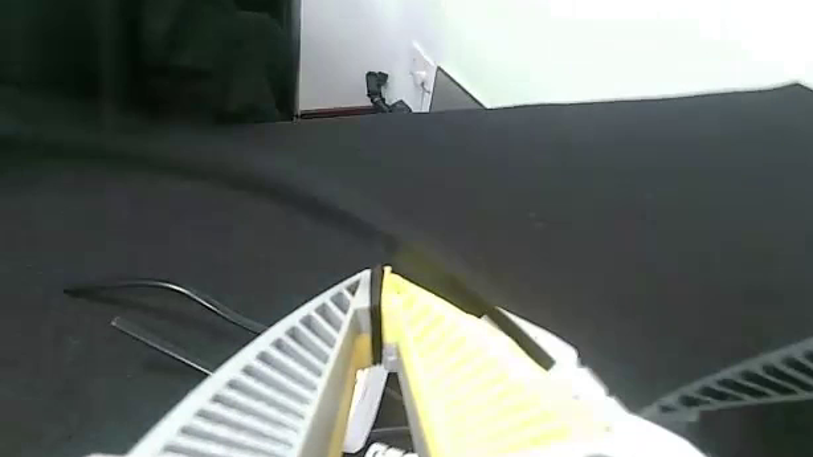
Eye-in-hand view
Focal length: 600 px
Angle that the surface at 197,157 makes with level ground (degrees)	1 degree
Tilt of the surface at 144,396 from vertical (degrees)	90 degrees
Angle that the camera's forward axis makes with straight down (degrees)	53 degrees
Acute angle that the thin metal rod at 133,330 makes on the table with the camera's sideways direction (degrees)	25 degrees
